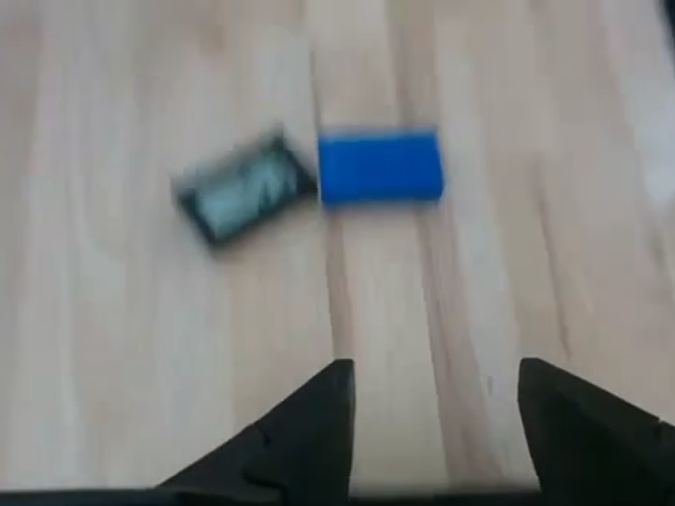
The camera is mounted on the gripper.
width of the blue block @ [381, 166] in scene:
1.4 in
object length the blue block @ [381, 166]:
2.4 in
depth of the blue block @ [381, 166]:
10.0 in
